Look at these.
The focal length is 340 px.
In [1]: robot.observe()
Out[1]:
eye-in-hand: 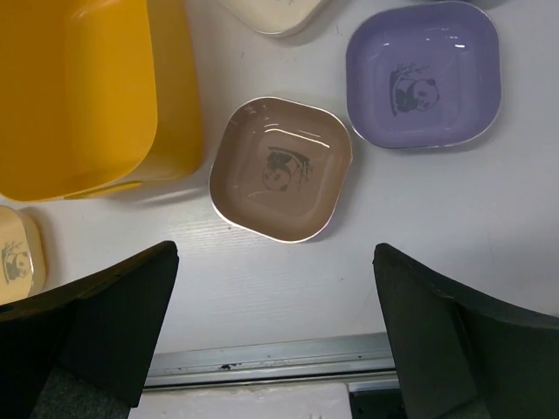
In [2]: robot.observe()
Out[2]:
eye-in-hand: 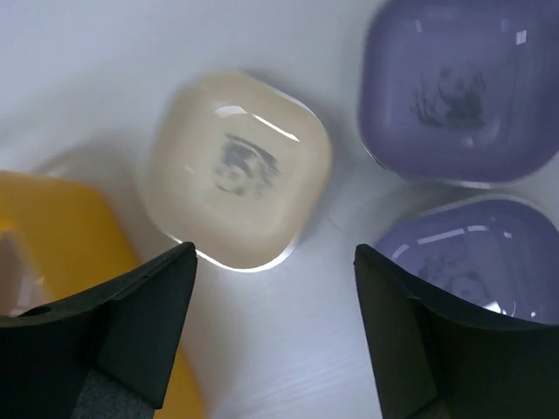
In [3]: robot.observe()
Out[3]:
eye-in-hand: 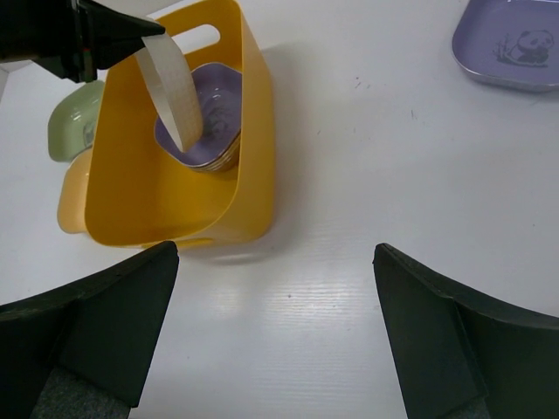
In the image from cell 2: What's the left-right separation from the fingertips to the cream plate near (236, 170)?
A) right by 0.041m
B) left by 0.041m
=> B
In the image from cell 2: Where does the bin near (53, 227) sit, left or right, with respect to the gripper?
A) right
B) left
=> B
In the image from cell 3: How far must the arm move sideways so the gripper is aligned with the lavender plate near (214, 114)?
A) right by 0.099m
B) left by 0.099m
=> B
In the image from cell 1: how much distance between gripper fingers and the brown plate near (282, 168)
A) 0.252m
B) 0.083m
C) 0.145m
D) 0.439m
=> A
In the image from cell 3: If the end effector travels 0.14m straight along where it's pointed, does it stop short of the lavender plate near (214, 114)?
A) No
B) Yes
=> B
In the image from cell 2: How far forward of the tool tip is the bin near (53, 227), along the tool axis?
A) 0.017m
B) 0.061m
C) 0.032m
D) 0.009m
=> B
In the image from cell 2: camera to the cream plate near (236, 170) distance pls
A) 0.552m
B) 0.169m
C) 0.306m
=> C
